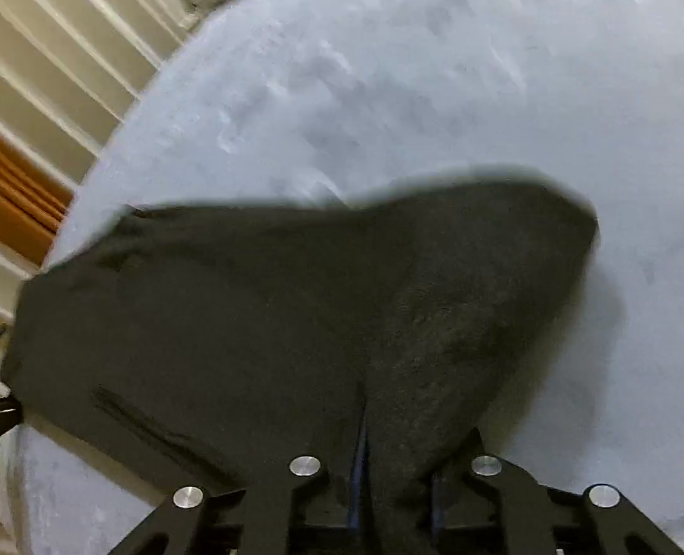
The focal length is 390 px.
> Pixel (663, 190) vs pixel (459, 425): how much deeper into the scene is the first? Answer in mm. A rough figure will do.
23 millimetres
> depth check: pixel (346, 118) vs pixel (597, 248), which is farther
pixel (346, 118)
> which of pixel (160, 251) and pixel (683, 473) does the camera see from farther away
pixel (160, 251)
